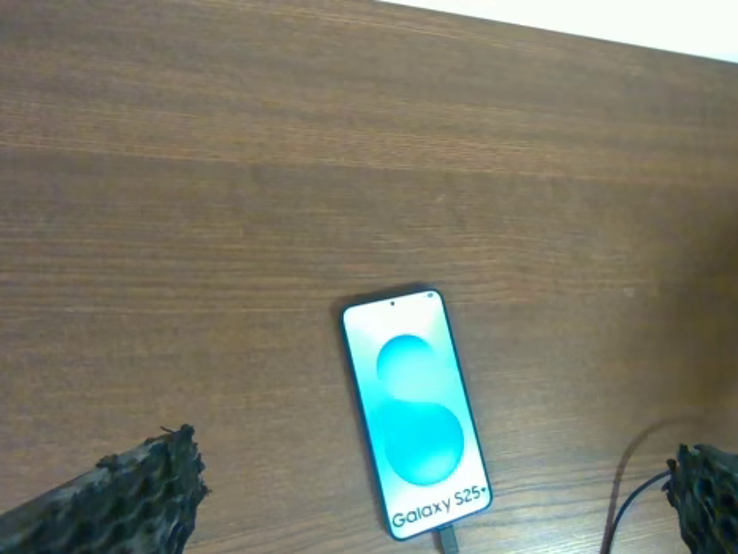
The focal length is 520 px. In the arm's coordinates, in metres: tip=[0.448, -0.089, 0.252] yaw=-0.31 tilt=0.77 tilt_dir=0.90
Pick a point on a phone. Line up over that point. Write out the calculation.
Phone: pixel (401, 347)
Spot straight below the gripper: (313, 433)
Offset right in the picture ≈ 0.054 m
Offset up in the picture ≈ 0.057 m
Picture right, in the arm's axes = (cos(yaw), sin(yaw)) = (cos(-0.31), sin(-0.31)) = (0.952, -0.305)
Picture up, in the arm's axes = (-sin(yaw), cos(yaw)) = (0.305, 0.952)
Move = offset right · picture right + offset up · picture up = 0.054 · (0.952, -0.305) + 0.057 · (0.305, 0.952) = (0.069, 0.038) m
New position = tip + move = (0.448, -0.089) + (0.069, 0.038) = (0.517, -0.051) m
Distance to move = √(0.069² + 0.038²) = 0.079 m
Lined up to begin with (within 0.02 m)? 0.079 ≥ 0.02, so no
